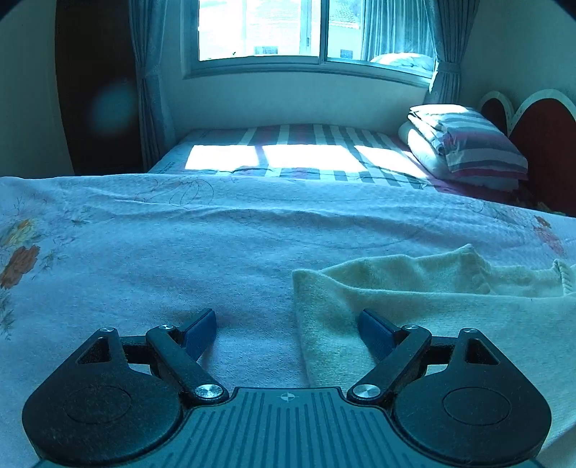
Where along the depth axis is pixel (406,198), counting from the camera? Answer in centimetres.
25.7
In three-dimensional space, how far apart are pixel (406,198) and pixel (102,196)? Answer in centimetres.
33.6
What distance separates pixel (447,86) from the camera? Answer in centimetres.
123.1
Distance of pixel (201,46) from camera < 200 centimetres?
Yes
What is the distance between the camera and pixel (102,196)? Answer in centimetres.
25.2
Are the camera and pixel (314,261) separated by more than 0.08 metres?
Yes
